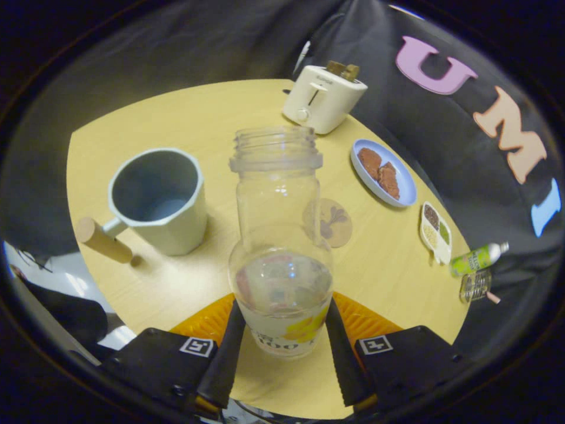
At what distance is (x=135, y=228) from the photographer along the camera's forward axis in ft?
0.38

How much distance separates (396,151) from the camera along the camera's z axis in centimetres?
66.5

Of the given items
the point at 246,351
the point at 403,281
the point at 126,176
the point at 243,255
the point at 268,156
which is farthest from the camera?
the point at 403,281

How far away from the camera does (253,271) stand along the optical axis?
0.304 ft

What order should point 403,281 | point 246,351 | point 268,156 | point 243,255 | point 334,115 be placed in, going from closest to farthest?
point 268,156
point 243,255
point 246,351
point 403,281
point 334,115

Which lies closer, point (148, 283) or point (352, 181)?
point (148, 283)

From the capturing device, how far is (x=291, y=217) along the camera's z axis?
86 millimetres

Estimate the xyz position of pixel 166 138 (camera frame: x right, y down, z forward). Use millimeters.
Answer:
(-222, -163, 296)

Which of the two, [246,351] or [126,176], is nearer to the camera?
[126,176]

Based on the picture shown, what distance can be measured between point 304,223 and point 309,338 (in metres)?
0.10

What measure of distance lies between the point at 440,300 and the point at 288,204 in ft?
1.54

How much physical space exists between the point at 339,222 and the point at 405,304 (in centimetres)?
21.8

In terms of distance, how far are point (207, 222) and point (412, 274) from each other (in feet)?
1.22

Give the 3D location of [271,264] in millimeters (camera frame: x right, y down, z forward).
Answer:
(-5, 29, 91)

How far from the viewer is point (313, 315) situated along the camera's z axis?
93 millimetres

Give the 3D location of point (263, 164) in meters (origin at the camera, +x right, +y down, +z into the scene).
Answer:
(-0.008, -0.023, 0.078)

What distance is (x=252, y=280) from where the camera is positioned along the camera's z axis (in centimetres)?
9.2

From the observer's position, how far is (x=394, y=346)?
53mm

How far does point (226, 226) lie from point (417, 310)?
38.5 centimetres

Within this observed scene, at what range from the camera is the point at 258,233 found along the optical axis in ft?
0.30

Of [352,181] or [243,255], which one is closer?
[243,255]

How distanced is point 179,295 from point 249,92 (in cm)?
60.4

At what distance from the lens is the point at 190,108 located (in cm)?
36.3
